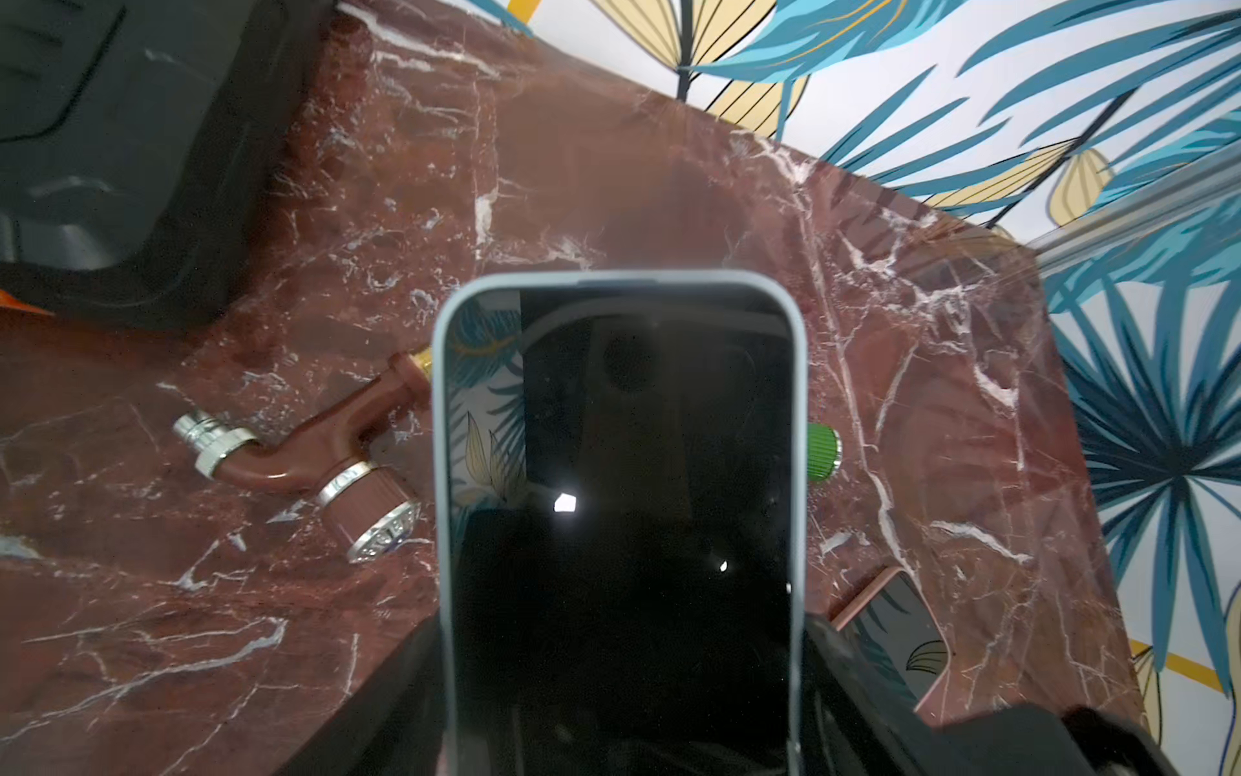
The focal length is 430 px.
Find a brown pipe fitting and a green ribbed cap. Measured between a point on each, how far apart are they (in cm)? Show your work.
Brown pipe fitting: pixel (316, 457), depth ≈ 20.6 cm
Green ribbed cap: pixel (823, 453), depth ≈ 29.8 cm
Difference in the image plane ≈ 28.5 cm
Depth difference = 29.8 − 20.6 = 9.2 cm
Distance = √(difference in the image plane² + depth difference²) = √(28.5² + 9.2²) = 29.9 cm
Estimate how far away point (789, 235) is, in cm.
39.4
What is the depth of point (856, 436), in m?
0.36
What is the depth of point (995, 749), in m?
0.10
